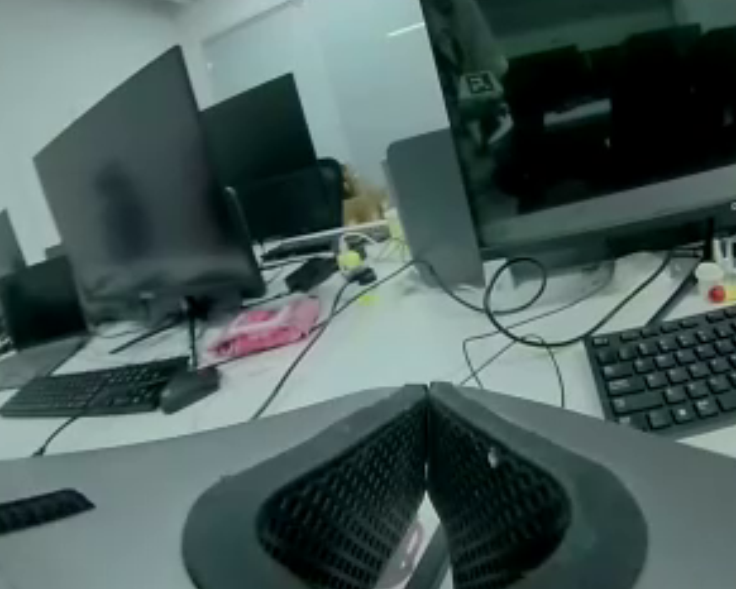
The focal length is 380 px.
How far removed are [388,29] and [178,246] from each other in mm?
2864

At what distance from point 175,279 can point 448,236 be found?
1.514 ft

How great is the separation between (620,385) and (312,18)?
3.515 m

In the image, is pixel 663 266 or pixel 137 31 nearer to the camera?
pixel 663 266

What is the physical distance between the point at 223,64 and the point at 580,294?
392.1cm

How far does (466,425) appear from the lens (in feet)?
0.296

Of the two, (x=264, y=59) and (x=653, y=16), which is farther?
(x=264, y=59)

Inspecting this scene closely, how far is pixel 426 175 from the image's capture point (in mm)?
515

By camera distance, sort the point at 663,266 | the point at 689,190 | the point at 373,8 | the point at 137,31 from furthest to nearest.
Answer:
the point at 137,31 → the point at 373,8 → the point at 663,266 → the point at 689,190

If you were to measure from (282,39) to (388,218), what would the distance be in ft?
9.868

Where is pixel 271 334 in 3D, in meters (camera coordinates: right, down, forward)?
(-0.145, 0.063, 0.591)

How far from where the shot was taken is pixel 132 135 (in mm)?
527

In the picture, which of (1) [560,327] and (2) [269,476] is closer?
(2) [269,476]

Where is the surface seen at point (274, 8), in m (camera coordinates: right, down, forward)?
(-0.929, -2.484, 2.797)

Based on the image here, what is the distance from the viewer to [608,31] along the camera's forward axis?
25.3 cm

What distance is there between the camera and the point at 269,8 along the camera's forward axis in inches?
110.65

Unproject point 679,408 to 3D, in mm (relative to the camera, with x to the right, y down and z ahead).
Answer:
(225, 98, 235)

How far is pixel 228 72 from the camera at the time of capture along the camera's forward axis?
3.235m

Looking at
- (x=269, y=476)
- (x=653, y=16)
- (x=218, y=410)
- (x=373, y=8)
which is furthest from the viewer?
(x=373, y=8)

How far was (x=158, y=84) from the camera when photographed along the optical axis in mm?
463

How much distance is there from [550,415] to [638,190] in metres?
0.348

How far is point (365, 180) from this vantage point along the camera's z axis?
3109 mm

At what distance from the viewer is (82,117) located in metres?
0.566
